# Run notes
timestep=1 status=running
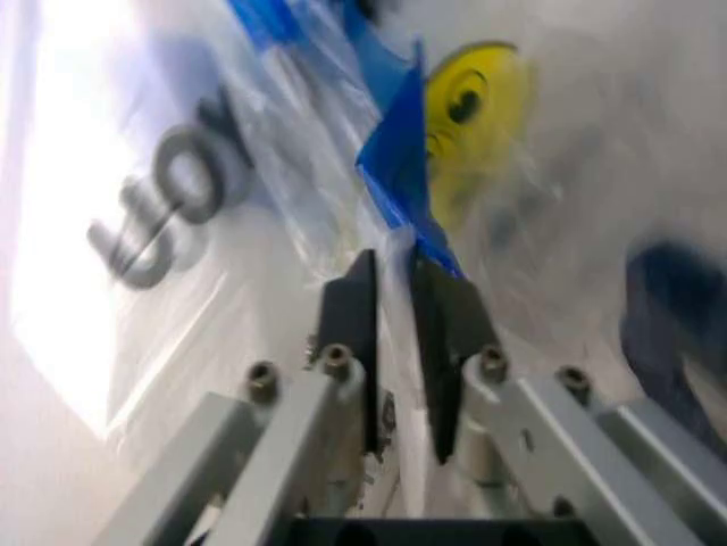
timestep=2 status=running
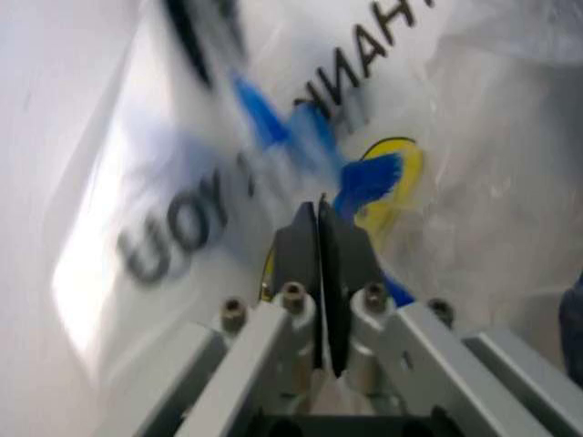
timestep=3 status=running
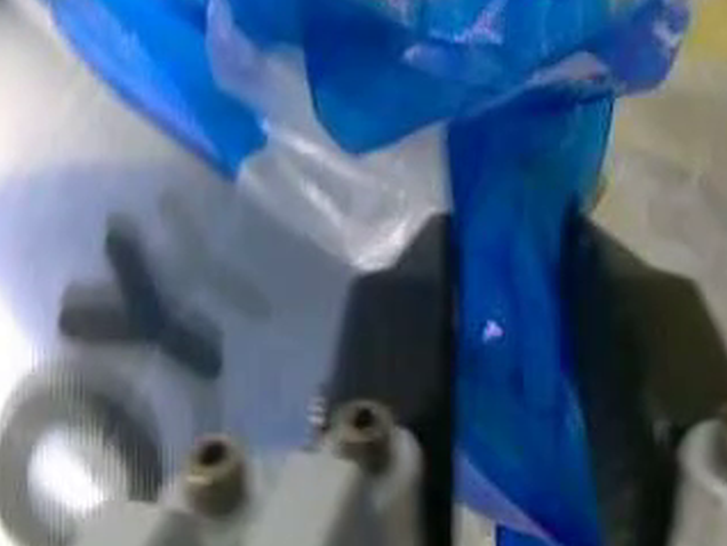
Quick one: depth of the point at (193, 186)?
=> 16.0 centimetres
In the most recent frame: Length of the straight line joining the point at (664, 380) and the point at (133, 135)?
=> 11.3 centimetres
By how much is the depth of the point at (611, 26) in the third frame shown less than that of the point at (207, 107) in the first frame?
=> 4.6 centimetres
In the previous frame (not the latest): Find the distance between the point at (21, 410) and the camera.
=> 20.8 centimetres
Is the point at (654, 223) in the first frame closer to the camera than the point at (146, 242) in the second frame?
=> nope
